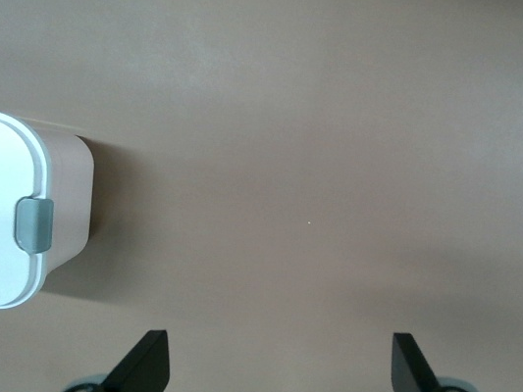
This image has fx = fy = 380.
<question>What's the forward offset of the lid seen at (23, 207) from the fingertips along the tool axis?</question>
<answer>27.5cm</answer>
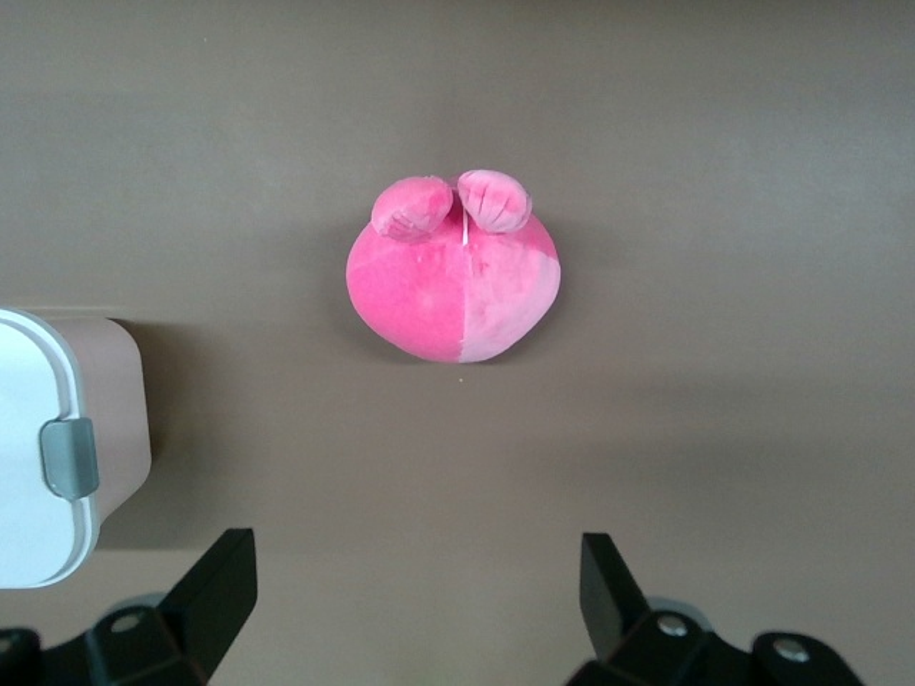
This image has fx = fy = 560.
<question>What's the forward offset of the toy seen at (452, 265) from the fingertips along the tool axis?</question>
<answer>26.9cm</answer>
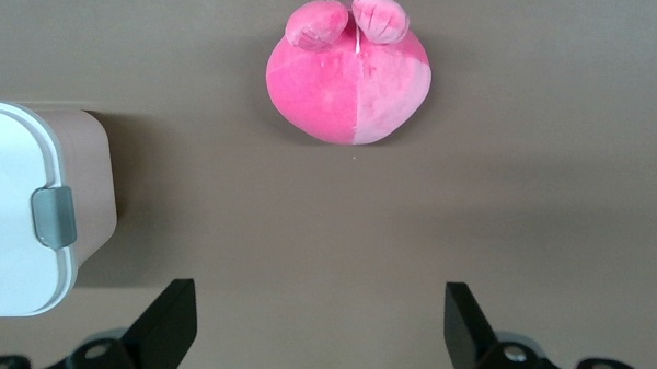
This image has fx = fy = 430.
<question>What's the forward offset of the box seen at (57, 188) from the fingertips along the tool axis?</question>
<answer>27.7cm</answer>
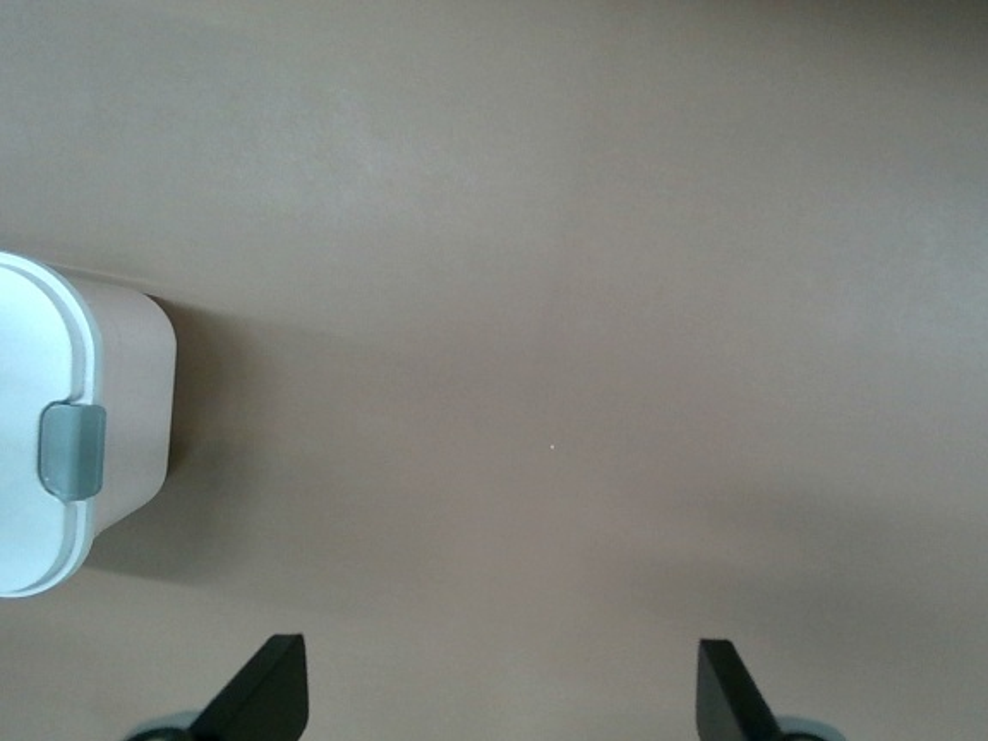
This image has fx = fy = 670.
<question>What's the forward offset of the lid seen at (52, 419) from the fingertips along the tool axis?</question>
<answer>27.5cm</answer>
